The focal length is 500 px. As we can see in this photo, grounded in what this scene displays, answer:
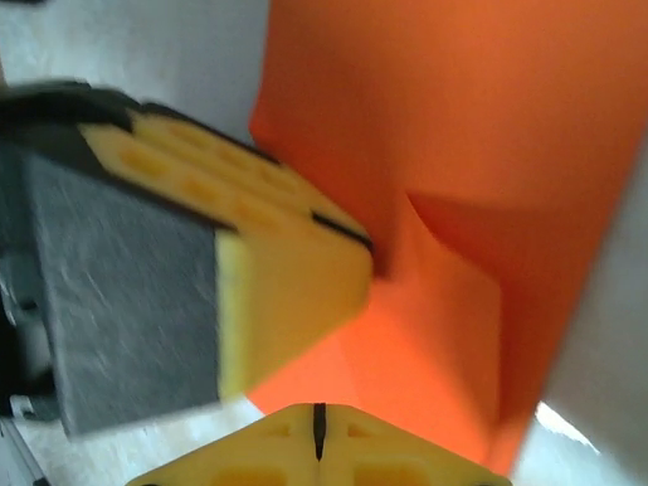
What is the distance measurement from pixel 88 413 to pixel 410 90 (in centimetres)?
9.3

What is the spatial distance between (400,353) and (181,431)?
0.475 ft

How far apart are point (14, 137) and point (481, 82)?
85 mm

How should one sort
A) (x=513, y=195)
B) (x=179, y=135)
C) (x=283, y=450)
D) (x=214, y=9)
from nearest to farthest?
(x=283, y=450), (x=513, y=195), (x=179, y=135), (x=214, y=9)

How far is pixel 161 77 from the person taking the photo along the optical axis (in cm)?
18.2

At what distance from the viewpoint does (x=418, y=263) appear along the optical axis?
0.110 m

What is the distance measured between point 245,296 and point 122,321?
0.90 inches

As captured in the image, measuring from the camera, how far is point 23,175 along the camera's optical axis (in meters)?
0.079

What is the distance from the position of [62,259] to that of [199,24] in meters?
0.105

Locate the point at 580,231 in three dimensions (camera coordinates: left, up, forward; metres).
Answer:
(-0.044, 0.002, 0.086)

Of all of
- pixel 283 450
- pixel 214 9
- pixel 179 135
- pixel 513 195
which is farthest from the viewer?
pixel 214 9

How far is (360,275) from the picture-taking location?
0.107 m

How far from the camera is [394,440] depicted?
0.075m

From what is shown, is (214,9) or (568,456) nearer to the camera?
(568,456)

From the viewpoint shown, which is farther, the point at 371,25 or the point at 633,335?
the point at 371,25

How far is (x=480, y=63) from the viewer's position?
3.68 inches

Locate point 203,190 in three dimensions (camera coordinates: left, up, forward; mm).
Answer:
(23, 10, 96)

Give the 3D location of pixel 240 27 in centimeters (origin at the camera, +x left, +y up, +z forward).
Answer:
(2.4, 6.3, 14.3)

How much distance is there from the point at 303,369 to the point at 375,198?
0.060 metres

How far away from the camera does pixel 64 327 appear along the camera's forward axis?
88mm

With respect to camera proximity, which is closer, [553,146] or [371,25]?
[553,146]

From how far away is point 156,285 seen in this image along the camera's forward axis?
0.084 meters

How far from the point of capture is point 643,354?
0.268ft
